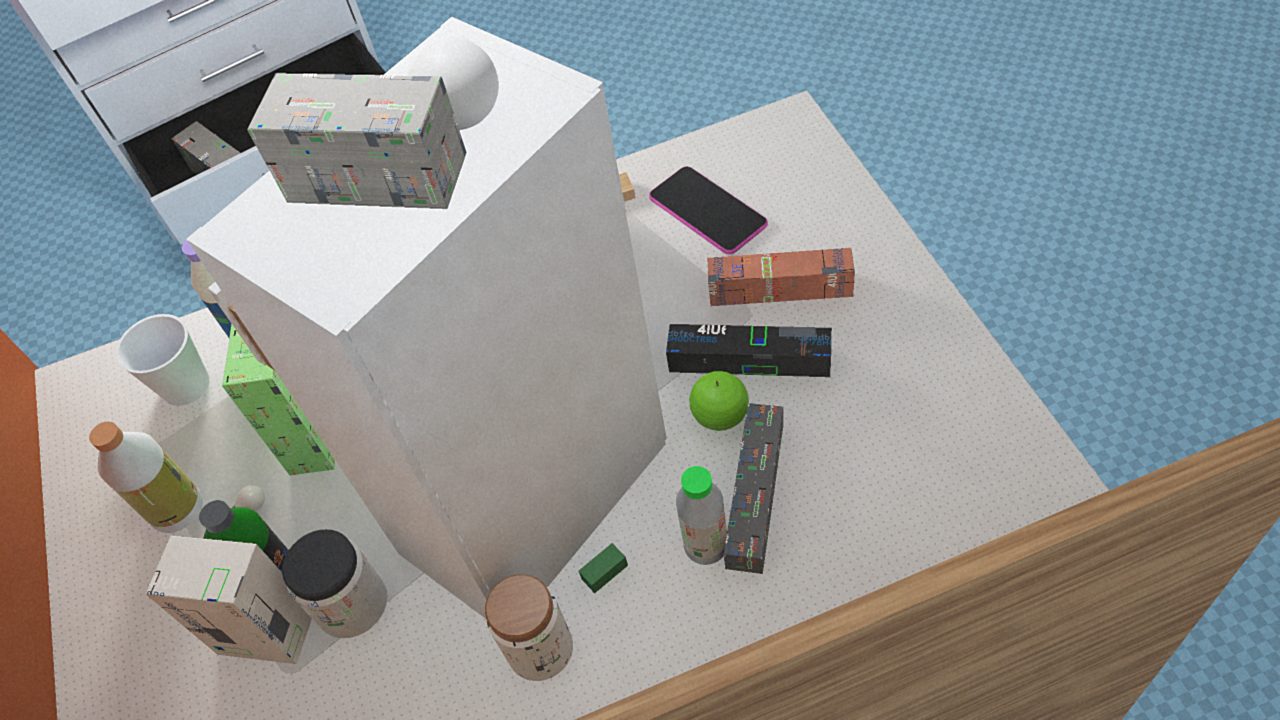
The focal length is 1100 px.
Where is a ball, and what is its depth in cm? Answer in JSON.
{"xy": [460, 76], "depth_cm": 77.4}
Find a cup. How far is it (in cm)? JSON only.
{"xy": [156, 350], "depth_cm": 136.8}
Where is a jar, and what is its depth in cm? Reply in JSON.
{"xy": [334, 583], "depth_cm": 108.1}
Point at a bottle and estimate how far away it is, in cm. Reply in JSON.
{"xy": [146, 477], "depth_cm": 118.1}
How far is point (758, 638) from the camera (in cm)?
111.4
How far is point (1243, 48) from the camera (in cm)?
263.4
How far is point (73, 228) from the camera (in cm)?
273.6
